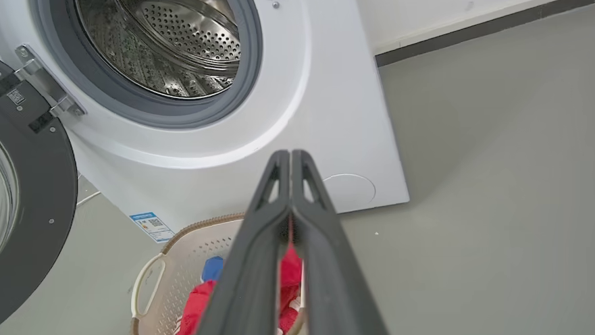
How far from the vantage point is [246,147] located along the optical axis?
1.961 feet

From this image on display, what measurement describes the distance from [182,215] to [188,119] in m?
0.264

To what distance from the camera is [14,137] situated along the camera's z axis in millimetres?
482

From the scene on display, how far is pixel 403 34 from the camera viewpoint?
3.326 feet

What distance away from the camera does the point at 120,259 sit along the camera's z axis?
904mm

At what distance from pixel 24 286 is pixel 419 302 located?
0.645 m

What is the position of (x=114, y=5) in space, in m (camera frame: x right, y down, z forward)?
(-0.444, -0.393, 0.752)

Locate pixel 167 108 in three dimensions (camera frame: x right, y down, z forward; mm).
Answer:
(-241, -109, 597)

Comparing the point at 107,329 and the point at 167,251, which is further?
the point at 107,329

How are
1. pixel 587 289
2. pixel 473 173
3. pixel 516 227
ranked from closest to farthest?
pixel 587 289 → pixel 516 227 → pixel 473 173

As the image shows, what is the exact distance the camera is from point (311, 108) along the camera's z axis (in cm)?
51.6

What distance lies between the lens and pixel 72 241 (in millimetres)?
1051

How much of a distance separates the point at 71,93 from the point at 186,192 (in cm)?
27.6

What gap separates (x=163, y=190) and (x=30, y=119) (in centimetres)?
26.5

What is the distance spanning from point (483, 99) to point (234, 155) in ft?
2.079

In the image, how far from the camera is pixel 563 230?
55.6 centimetres

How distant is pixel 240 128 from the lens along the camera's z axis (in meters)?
0.576

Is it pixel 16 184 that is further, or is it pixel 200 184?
pixel 200 184

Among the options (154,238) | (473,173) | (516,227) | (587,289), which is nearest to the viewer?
(587,289)

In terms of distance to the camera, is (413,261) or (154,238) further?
(154,238)

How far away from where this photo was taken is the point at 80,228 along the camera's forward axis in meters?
1.089

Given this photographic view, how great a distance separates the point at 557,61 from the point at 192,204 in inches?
37.32

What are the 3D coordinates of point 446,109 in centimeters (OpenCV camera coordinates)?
(37.9, -15.0, 84.7)
